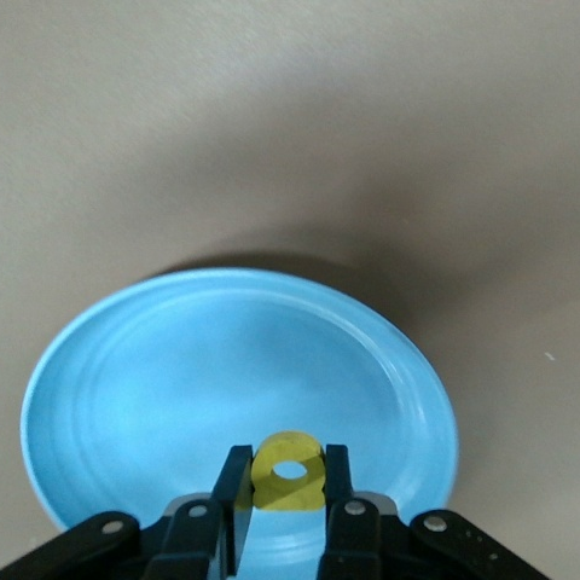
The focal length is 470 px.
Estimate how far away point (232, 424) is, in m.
0.23
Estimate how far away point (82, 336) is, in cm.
19.3
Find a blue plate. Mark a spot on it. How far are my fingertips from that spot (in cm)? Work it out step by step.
Where the fingertips would meet: pixel (287, 472), depth ≈ 16.4 cm
Blue plate: pixel (196, 363), depth ≈ 21.2 cm
Forward = object depth - fingertip depth = 21.2 - 16.4 = 4.8 cm
Right of the fingertips ≈ -4.4 cm
Down from the fingertips ≈ -3.2 cm
Distance = sqrt(forward^2 + right^2 + down^2) = sqrt(4.8^2 + (-4.4)^2 + (-3.2)^2) = 7.3 cm
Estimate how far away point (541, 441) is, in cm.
24.1
